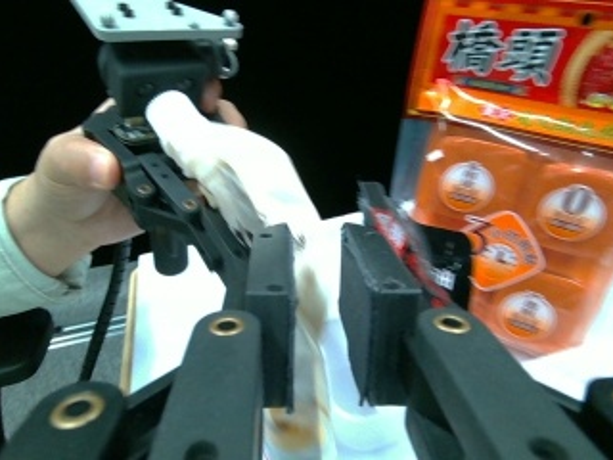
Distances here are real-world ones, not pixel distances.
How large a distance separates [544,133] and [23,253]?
0.356 meters

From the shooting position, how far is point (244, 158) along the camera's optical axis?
0.144m

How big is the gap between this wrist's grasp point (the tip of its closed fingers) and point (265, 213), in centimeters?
3.2

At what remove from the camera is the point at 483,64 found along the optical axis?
0.948ft

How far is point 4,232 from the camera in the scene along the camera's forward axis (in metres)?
0.258

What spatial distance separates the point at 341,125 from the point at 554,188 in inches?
35.41

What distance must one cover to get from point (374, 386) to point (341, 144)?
1.133 m

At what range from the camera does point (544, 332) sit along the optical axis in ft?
1.019

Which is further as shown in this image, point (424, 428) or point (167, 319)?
point (167, 319)

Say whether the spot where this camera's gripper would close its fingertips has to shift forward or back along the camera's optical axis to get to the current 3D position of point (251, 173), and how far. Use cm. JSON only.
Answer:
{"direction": "forward", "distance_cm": 2.8}

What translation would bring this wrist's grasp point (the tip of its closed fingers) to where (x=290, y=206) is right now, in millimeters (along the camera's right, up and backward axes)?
(-7, 15, -27)

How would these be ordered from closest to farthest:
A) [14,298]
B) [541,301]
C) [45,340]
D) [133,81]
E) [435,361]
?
[435,361] < [133,81] < [14,298] < [541,301] < [45,340]

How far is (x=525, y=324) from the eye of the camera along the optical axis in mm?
314

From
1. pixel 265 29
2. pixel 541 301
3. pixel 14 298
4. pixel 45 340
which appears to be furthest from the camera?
pixel 265 29

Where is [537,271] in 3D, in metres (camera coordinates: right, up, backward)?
(0.163, -0.029, -0.305)

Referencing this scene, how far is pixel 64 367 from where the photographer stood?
1185 mm

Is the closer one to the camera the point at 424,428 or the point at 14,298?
the point at 424,428

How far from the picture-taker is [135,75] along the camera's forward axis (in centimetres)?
19.1

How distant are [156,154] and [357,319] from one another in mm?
151

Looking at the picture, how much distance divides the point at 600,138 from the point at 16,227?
1.246ft

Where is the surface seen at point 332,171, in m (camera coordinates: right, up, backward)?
(0.073, 0.169, -1.217)

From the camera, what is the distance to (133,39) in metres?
0.182

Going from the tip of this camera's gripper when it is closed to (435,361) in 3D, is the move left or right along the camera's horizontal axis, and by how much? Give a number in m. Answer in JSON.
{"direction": "right", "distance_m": 0.018}

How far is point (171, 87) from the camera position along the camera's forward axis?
0.205 metres

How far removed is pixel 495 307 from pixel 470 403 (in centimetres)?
29.2

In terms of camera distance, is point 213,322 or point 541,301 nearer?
point 213,322

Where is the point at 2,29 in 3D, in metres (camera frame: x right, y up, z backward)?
(-0.555, 0.366, -0.722)
